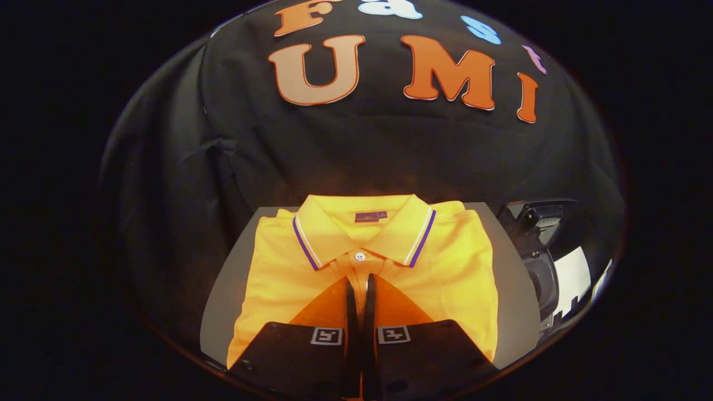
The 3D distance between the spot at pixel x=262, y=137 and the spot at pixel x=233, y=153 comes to 5.3in.
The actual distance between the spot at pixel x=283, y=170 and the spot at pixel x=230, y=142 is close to 10.5in.
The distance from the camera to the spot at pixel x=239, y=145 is 21.3in.
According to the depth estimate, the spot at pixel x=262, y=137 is 22.8in from the camera.
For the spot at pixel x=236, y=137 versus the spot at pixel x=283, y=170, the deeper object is the spot at pixel x=283, y=170.
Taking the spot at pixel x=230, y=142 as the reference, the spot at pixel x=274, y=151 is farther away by 4.8in.
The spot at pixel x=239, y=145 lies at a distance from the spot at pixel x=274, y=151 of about 5.9in.
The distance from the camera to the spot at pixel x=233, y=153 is 21.1in.
